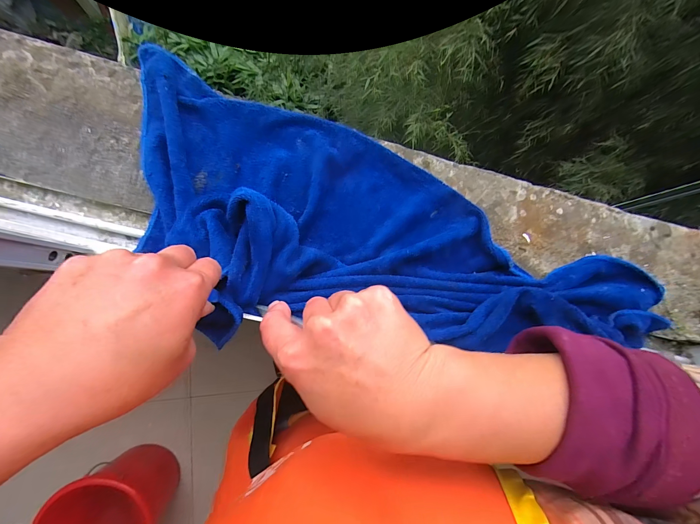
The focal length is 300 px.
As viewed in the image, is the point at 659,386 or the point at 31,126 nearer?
the point at 659,386

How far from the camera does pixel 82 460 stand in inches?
41.86

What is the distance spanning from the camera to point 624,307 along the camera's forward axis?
0.940 ft

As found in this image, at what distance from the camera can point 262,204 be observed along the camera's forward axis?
0.233 metres

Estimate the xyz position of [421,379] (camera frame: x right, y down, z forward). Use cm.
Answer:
(3.6, 5.9, 15.3)

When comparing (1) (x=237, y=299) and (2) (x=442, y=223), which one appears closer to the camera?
(1) (x=237, y=299)

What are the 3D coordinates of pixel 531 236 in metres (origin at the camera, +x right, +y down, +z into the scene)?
(0.189, -0.027, 0.314)

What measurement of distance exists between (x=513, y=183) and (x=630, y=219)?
0.466 feet

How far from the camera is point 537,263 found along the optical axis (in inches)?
12.32

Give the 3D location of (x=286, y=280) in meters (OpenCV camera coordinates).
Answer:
(-0.053, 0.015, 0.250)

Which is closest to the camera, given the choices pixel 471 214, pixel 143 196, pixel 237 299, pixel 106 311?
pixel 106 311

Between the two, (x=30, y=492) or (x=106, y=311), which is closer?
(x=106, y=311)

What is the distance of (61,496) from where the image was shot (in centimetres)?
83.2

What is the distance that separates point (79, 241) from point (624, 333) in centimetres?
49.1

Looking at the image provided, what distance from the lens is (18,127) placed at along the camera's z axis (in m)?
0.259

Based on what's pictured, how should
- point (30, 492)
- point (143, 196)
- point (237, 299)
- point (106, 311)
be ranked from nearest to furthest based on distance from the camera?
point (106, 311) < point (237, 299) < point (143, 196) < point (30, 492)

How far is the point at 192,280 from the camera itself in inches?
6.67

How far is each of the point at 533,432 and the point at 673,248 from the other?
1.119ft

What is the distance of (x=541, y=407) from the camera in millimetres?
154

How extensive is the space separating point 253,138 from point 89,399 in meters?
0.230

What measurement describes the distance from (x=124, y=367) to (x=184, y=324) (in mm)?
32

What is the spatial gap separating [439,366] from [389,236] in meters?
0.154

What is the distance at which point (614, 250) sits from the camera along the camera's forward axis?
12.82 inches
